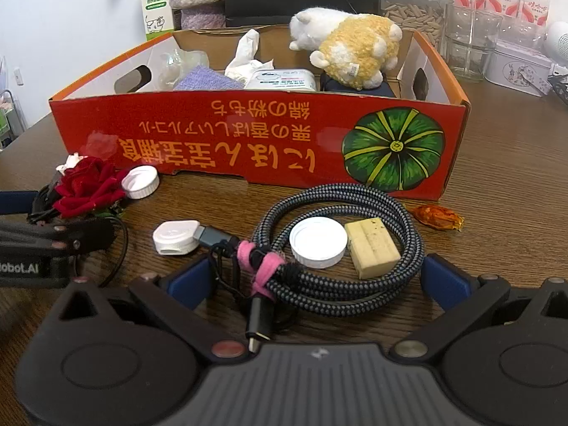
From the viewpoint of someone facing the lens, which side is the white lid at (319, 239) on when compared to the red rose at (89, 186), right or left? left
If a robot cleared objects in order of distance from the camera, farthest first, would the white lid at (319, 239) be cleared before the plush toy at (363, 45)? no
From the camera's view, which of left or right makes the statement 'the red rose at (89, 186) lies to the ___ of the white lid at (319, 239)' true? left
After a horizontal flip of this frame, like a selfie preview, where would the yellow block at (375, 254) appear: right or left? left
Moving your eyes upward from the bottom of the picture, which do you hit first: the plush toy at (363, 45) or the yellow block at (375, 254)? the yellow block
